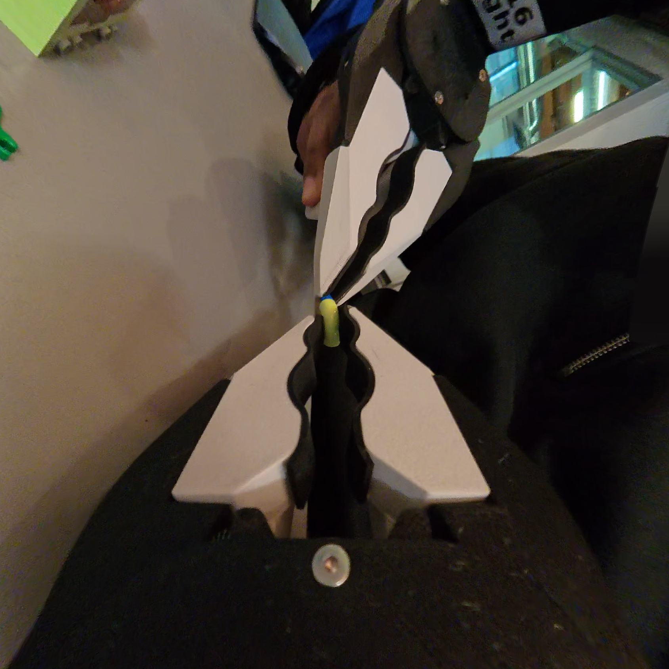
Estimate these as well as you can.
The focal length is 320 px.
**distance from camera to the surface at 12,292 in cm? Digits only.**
8.8

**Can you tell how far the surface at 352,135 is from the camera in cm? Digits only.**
14.0

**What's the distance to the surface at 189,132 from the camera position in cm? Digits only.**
18.5

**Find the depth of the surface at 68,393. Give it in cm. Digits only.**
9.0

